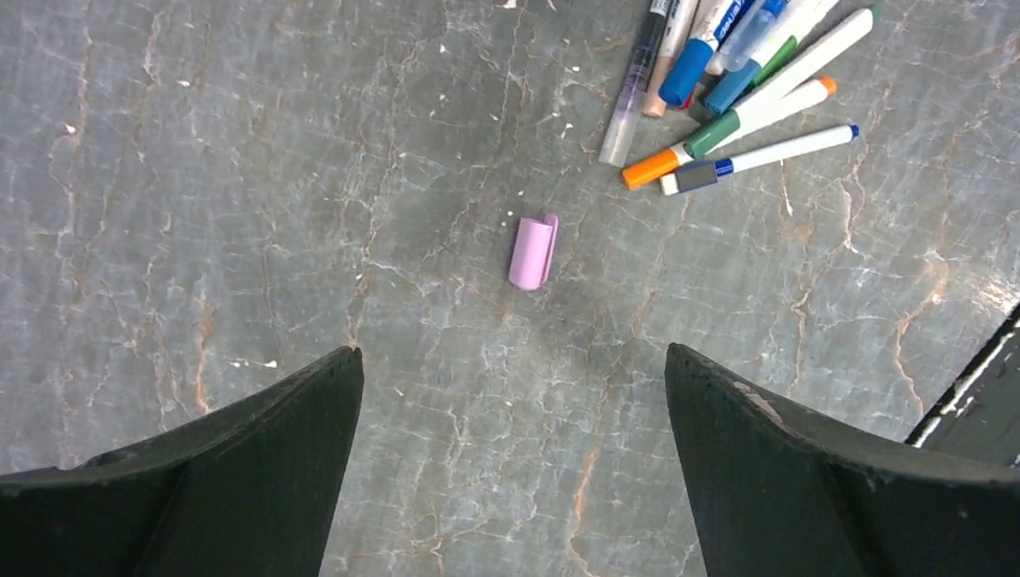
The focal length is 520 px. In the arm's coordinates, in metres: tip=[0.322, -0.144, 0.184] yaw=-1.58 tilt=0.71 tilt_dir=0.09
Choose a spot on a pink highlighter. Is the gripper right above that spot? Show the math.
Pink highlighter: pixel (537, 231)
Going straight down, the gripper lands at: (535, 276)
Error right in the image ≈ 0.001 m
Error up in the image ≈ 0.025 m
Image right, in the arm's axes = (cos(yaw), sin(yaw)) = (cos(-1.58), sin(-1.58)) = (-0.009, -1.000)
Image up, in the arm's axes = (-sin(yaw), cos(yaw)) = (1.000, -0.009)
Move = error right × image right + error up × image up = 0.001 × (-0.009, -1.000) + 0.025 × (1.000, -0.009) = (0.025, -0.001) m
New position = tip + move = (0.322, -0.144) + (0.025, -0.001) = (0.347, -0.145) m
Distance to move = √(0.025² + (-0.001)²) = 0.025 m
Lined up (within 0.02 m)? 0.025 ≥ 0.02, so no
